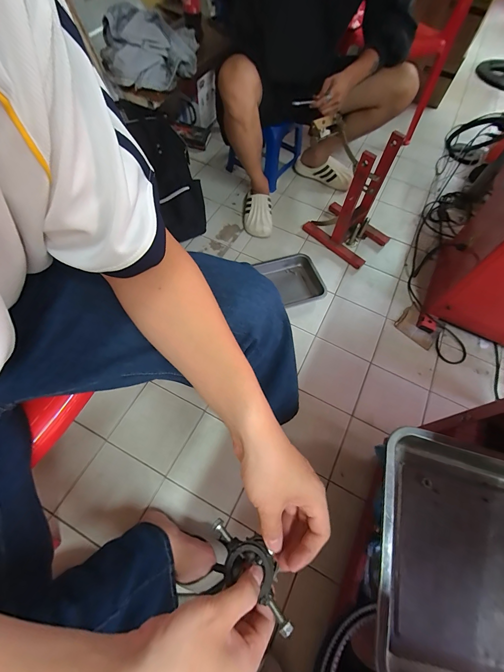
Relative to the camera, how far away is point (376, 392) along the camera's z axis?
3.009ft

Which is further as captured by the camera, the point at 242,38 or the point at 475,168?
the point at 475,168

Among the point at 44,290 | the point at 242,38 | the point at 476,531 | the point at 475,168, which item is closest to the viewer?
the point at 44,290

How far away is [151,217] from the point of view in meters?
0.298

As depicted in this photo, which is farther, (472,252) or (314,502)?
(472,252)

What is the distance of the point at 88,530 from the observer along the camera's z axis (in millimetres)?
716

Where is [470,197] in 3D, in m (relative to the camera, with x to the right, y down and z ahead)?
(0.966, -0.614, 1.301)

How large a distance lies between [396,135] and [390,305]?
52.2 centimetres

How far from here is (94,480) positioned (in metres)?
0.769

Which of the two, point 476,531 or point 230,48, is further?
point 230,48

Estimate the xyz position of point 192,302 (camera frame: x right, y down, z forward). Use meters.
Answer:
(-0.065, -0.036, 0.319)

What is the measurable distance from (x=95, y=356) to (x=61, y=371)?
0.052 m

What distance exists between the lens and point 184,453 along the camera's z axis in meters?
0.820

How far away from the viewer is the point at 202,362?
12.20 inches

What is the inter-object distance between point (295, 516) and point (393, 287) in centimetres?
97.4

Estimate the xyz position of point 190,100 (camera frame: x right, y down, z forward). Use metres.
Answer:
(-0.262, -1.007, 1.258)

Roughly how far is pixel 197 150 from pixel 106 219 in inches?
49.77

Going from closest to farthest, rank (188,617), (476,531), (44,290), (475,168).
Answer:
(188,617), (44,290), (476,531), (475,168)

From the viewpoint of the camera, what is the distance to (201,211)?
1037 millimetres

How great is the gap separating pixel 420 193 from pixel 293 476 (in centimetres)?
143.5

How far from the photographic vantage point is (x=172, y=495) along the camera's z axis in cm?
76.6

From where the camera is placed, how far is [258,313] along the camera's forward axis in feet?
1.268

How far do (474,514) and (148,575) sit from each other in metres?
0.557
